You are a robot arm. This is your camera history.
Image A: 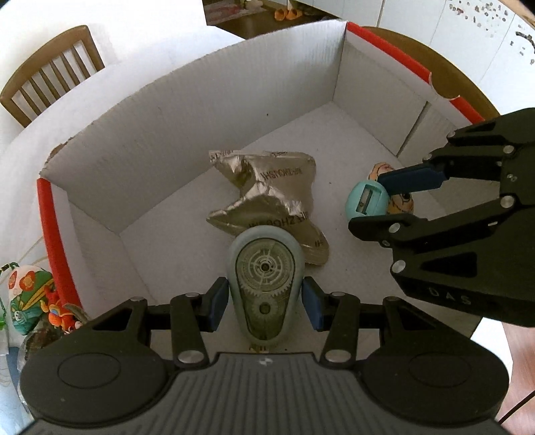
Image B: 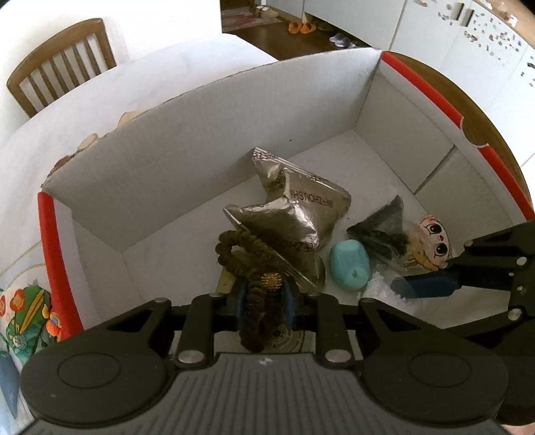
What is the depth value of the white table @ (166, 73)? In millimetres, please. 314 mm.
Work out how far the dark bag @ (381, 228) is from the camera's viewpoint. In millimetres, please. 184 mm.
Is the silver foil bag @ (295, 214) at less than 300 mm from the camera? Yes.
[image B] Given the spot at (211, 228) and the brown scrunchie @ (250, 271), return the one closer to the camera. The brown scrunchie @ (250, 271).
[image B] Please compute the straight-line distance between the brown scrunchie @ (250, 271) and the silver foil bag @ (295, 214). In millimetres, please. 48 mm.
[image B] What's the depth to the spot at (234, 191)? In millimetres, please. 225 mm.
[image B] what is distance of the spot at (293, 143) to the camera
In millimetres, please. 227 mm.
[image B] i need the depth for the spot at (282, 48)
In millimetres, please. 1717 mm.
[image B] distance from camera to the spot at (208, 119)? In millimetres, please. 151 mm.
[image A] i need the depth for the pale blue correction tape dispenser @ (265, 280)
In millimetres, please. 151 mm.
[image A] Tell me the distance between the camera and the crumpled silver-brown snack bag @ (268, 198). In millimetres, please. 170 mm.
